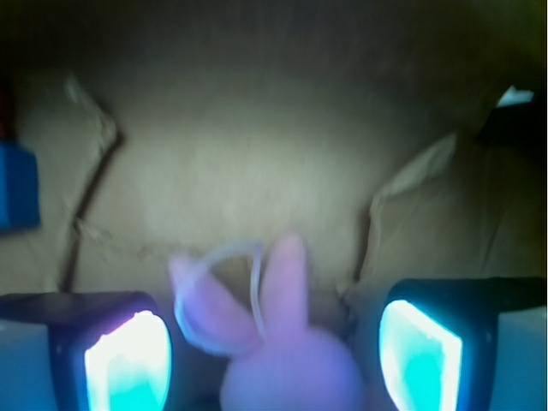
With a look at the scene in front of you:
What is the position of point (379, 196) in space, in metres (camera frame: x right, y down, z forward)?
(0.046, -0.005, 0.108)

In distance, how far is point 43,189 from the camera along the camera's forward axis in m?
0.10

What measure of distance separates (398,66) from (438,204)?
0.06m

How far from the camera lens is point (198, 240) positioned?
0.331ft

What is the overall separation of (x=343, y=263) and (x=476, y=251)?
0.06 metres

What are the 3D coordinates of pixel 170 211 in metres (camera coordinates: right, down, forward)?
(-0.033, 0.001, 0.103)

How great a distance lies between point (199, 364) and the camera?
0.09 m

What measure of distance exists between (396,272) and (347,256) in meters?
0.02

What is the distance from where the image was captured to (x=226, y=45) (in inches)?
4.08

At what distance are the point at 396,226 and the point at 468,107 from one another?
0.06 metres

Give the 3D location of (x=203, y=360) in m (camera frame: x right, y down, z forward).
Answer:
(-0.019, 0.050, 0.091)

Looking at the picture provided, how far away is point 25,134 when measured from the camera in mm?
103

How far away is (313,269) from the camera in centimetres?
10.2

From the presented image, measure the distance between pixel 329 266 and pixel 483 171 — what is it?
0.250 feet

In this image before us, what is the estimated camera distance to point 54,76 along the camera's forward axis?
0.343ft

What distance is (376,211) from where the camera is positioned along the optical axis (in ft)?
0.35

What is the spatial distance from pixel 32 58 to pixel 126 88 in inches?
1.58

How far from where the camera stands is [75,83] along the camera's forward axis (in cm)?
10.6
